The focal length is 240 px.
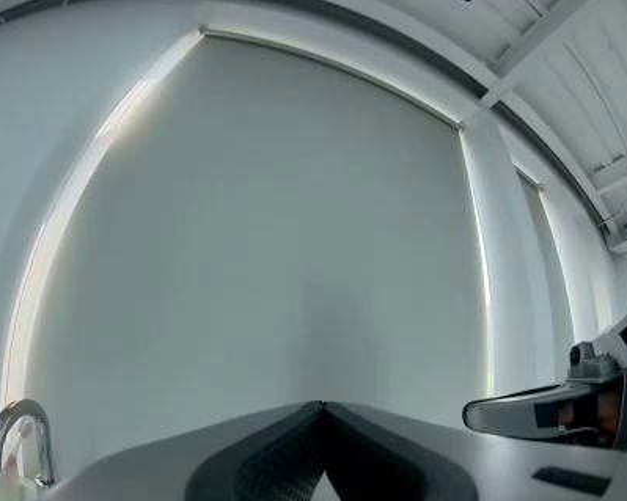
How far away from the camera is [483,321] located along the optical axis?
840 millimetres

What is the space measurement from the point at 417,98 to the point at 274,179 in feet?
3.869

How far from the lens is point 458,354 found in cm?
73.3

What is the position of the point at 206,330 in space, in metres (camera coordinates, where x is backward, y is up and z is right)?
(-0.523, -0.186, -0.259)

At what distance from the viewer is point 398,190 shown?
0.935 meters

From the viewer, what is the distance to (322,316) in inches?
24.74

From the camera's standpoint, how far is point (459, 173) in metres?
1.189

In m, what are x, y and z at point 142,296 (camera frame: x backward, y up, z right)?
(-0.504, -0.099, -0.418)

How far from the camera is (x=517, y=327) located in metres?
0.775

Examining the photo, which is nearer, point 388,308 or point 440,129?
point 388,308

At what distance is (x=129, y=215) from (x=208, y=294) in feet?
1.040

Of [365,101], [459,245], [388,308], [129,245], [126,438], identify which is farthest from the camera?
[365,101]

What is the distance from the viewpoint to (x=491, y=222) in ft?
3.449

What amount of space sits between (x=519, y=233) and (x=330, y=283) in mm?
968

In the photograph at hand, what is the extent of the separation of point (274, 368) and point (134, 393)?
34.2 cm

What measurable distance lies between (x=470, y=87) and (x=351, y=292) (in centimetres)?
177.2

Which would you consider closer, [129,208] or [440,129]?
[129,208]

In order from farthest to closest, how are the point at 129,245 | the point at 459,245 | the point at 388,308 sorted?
the point at 459,245, the point at 388,308, the point at 129,245

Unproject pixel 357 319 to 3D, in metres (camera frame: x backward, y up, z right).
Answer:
(-0.658, -0.199, 0.128)

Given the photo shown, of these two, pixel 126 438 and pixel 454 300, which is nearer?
pixel 126 438

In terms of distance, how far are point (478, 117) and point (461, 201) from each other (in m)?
0.744

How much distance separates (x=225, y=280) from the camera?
0.585 meters

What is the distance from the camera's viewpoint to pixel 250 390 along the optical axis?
0.497 m
